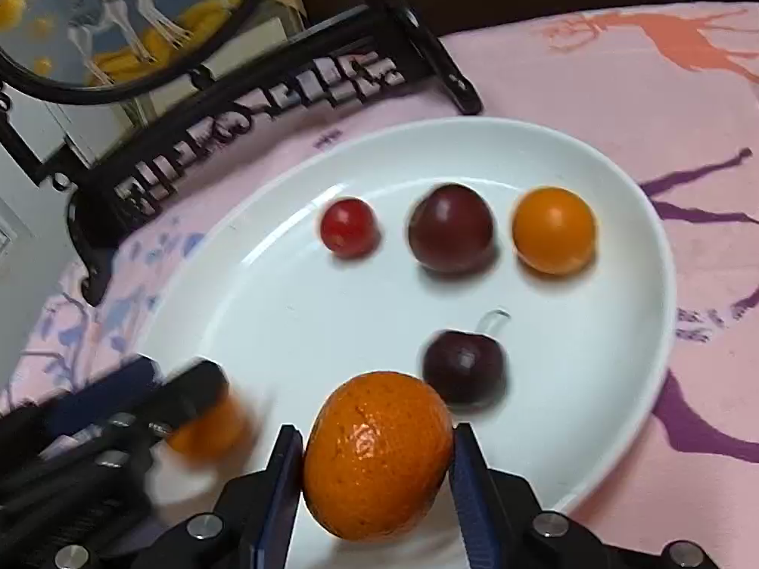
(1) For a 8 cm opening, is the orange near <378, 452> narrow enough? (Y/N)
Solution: Y.
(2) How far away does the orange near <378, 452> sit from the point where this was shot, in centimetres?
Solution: 10.7 cm.
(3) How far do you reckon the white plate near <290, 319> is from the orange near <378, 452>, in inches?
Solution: 5.7 in.
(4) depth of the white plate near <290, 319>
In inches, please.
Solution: 9.5 in.
